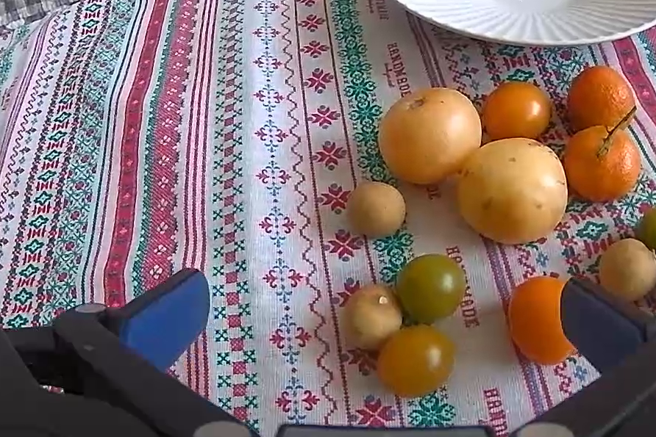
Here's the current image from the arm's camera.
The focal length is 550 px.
To place the patterned cloth at (195, 114) at the green tomato at (432, 283), would a person move it down or up in the picture?
a: up
b: down
b
Can you tell me if the green tomato at (432, 283) is too wide for a gripper that opens to 1 cm?
a: No
b: Yes
b
State which way the patterned cloth at (195, 114) must move sideways for it to be horizontally centred in the photo.
a: right
b: left
a
If you use the green tomato at (432, 283) as a reference, is the patterned cloth at (195, 114) on the left or the right in the photo?
a: left
b: right
a
